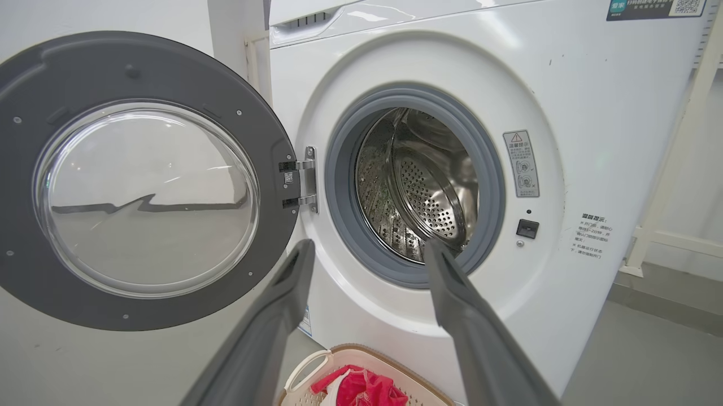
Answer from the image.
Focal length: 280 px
- the depth at point x=534, y=29? Round it.
- I'd say 28 centimetres.
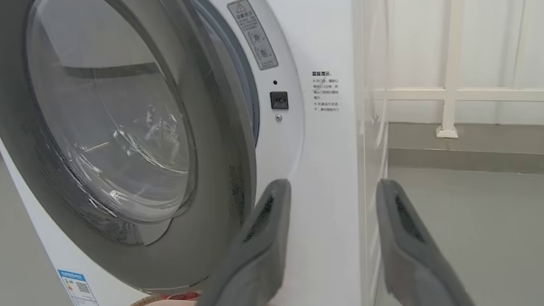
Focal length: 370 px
- the depth at point x=433, y=73? Round it.
- I'd say 138 centimetres.
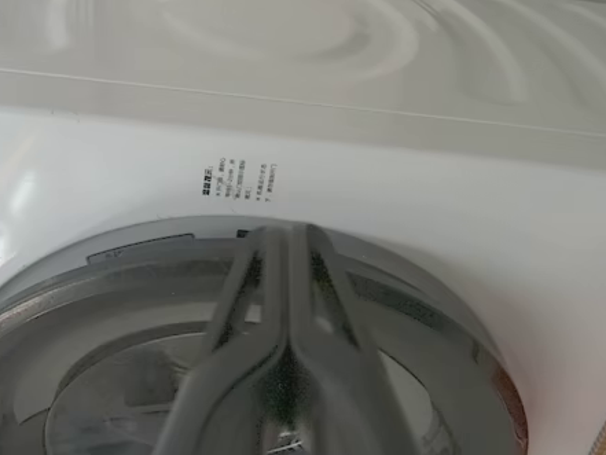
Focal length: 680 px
- the depth at point x=164, y=143? Round it.
- I'd say 43 centimetres.
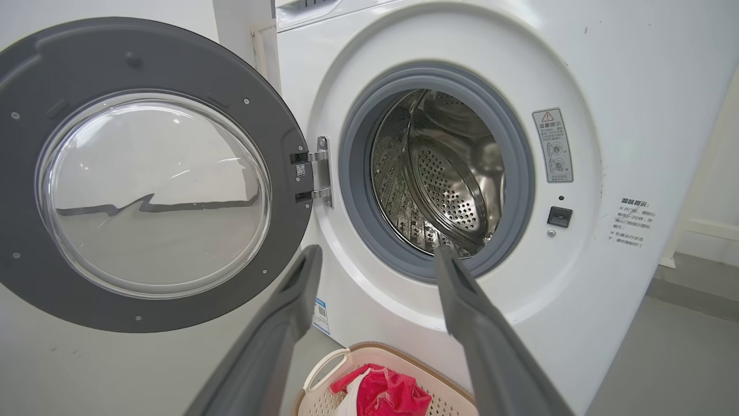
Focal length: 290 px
- the depth at point x=552, y=311? Round it.
- I'd say 36 centimetres.
